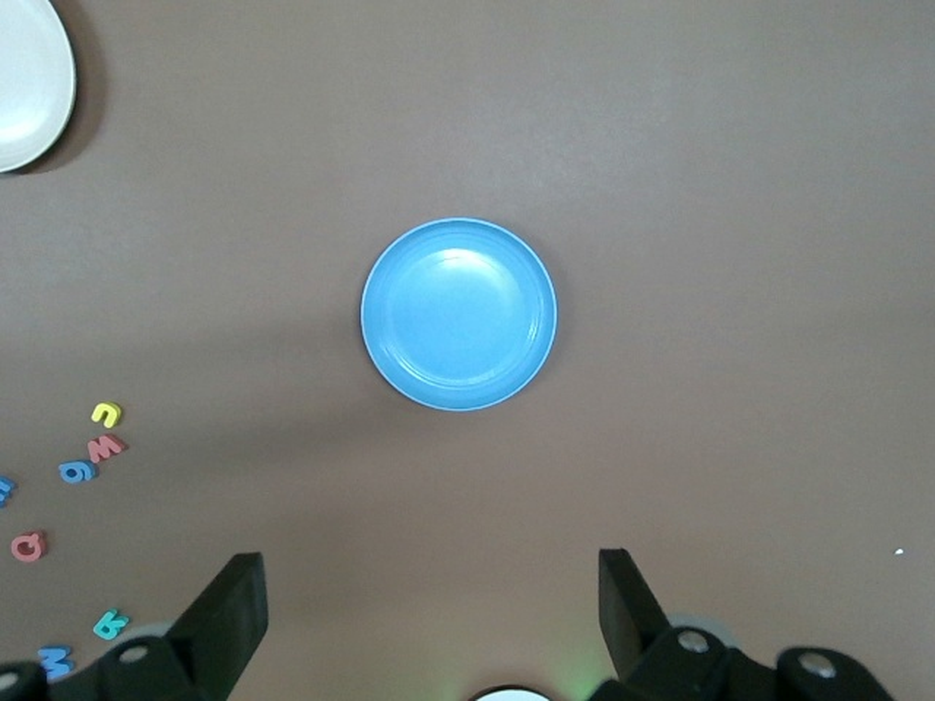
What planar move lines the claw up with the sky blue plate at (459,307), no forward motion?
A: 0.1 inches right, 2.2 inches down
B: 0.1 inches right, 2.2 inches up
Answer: B
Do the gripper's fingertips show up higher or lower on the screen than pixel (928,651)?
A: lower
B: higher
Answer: B
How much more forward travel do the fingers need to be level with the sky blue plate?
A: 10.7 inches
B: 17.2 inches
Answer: B
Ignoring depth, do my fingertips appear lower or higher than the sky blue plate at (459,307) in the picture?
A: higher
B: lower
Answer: B
